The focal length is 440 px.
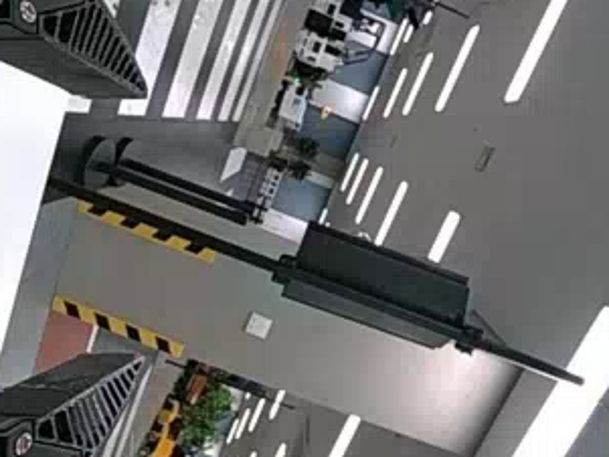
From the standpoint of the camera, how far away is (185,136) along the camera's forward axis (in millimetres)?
3703

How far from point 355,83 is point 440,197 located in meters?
6.836

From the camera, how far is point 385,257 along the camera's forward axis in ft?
5.702

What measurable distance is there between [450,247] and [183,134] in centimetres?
262.9

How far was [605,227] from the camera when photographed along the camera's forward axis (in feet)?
7.632

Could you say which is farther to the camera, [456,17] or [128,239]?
[456,17]

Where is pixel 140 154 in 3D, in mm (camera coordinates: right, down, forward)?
(-1079, -487, 2874)

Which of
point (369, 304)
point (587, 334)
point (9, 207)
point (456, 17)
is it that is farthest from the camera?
point (456, 17)

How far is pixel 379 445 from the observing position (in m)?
3.851

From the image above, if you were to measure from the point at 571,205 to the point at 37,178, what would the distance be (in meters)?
2.895

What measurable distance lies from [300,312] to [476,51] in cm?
470.9

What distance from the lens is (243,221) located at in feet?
7.867

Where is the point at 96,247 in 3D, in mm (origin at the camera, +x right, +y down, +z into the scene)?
(-1100, 102, 2304)

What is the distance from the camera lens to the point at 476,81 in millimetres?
5136

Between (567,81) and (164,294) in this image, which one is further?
(567,81)

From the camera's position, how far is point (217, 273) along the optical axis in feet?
7.673

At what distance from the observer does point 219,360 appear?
2432 millimetres

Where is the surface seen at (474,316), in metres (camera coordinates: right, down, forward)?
(1.222, 0.634, 3.147)

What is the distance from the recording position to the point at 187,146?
3.872 m

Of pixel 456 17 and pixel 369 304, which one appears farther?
pixel 456 17

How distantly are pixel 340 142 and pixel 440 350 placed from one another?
366.56 inches

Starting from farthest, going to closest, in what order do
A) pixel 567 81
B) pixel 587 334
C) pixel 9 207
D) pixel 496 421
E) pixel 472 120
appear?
pixel 472 120 → pixel 567 81 → pixel 496 421 → pixel 587 334 → pixel 9 207

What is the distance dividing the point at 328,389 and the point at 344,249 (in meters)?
1.101
